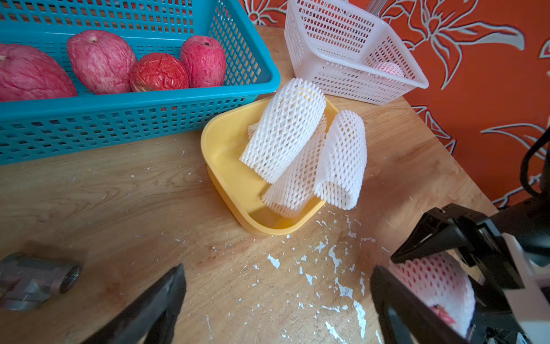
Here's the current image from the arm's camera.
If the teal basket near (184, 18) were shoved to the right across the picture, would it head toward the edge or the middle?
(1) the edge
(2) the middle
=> (2)
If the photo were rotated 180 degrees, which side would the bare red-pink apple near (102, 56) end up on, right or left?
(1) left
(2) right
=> (2)
